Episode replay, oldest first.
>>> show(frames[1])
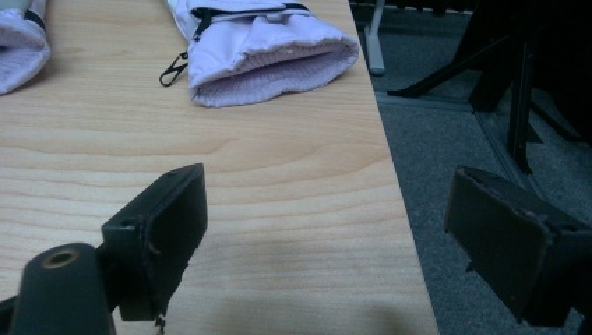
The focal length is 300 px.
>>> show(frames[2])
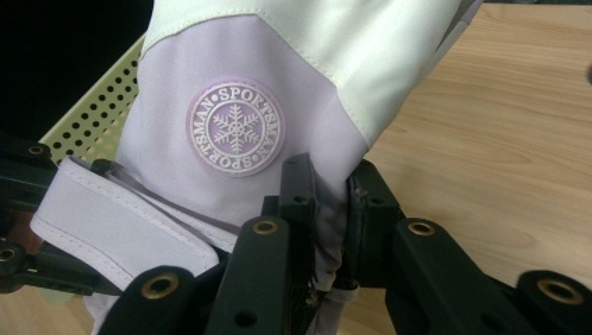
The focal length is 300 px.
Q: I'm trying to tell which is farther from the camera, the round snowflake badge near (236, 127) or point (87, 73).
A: point (87, 73)
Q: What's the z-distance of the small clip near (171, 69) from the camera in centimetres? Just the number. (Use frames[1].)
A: 21.7
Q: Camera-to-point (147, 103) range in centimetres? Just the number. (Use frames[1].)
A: 19.5
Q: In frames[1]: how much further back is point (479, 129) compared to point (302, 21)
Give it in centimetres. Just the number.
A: 100.3
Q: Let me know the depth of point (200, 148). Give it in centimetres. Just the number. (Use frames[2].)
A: 9.4
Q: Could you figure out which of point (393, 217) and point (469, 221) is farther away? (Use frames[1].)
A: point (393, 217)
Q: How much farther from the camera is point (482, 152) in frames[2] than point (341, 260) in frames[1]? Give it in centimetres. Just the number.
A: 12.4
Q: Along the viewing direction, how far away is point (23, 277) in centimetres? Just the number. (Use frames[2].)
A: 11.2
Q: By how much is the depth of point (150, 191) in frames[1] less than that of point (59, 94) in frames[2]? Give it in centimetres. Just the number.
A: 46.1
